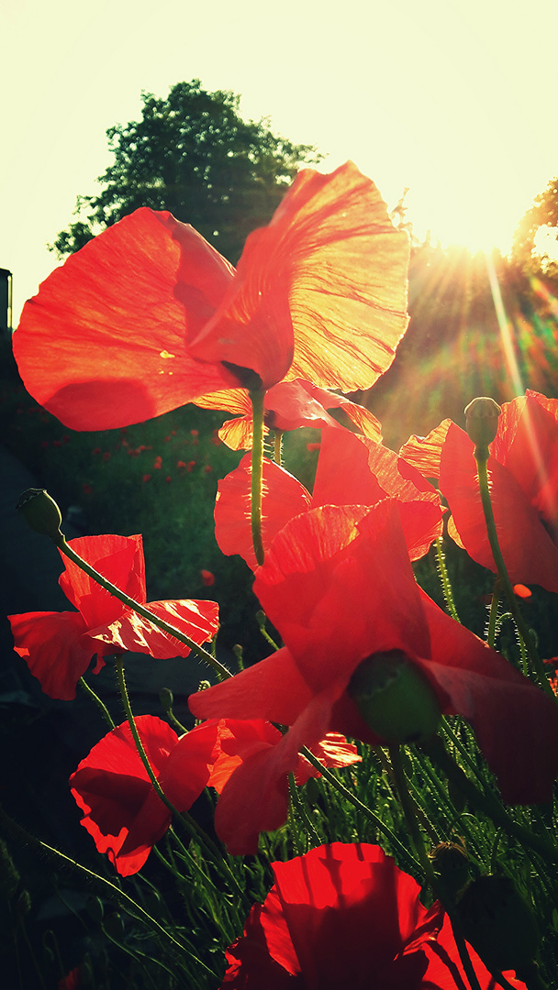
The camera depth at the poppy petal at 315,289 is 0.216 meters.
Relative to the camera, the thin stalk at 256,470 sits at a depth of 0.191 meters.
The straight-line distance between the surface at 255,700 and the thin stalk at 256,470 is 0.048 meters.
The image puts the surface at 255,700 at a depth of 0.166 meters.
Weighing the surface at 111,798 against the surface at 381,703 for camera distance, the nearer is the surface at 381,703.
